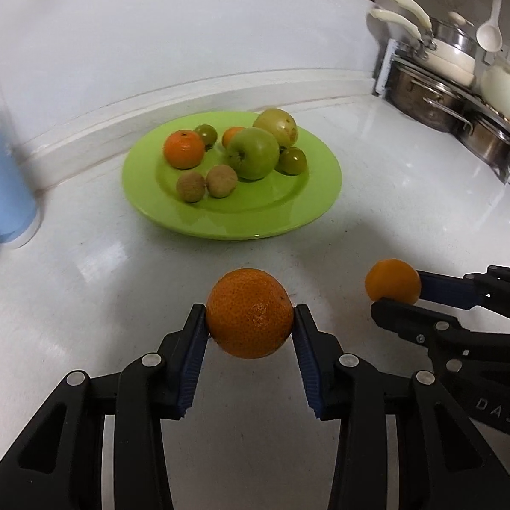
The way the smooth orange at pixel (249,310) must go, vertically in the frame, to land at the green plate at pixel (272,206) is up.
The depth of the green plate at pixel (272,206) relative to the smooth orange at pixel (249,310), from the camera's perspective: farther.
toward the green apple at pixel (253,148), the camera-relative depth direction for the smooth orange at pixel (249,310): farther
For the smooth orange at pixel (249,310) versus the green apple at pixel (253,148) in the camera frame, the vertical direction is down.
